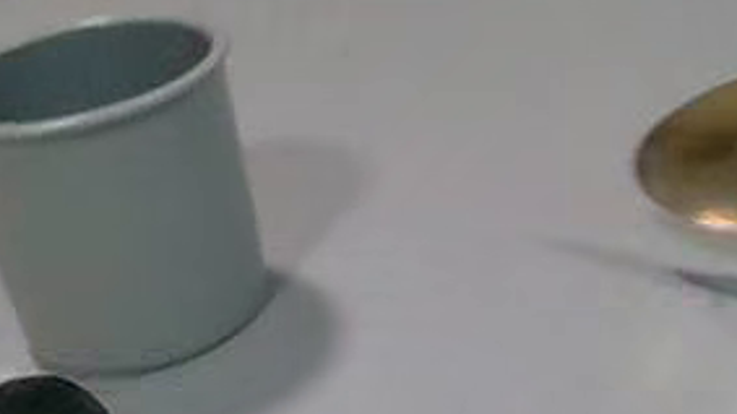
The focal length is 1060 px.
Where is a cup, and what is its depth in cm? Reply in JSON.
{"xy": [92, 134], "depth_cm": 25.9}
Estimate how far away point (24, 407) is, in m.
0.090
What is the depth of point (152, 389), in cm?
30.3
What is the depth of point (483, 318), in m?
0.307
